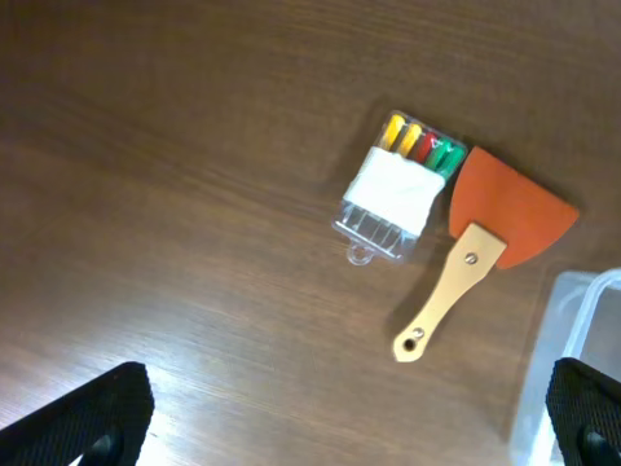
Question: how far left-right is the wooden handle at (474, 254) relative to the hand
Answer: 99 millimetres to the right

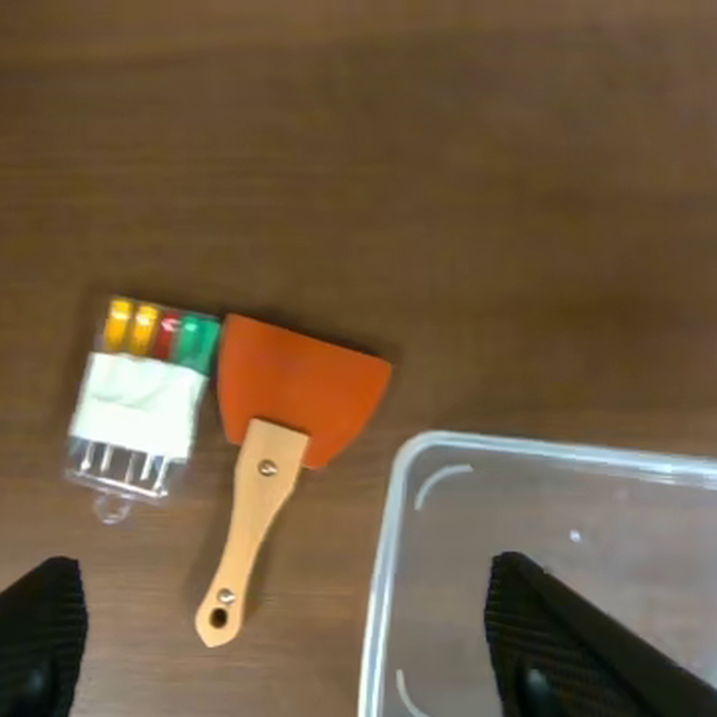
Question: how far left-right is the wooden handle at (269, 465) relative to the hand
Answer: 12 millimetres to the left

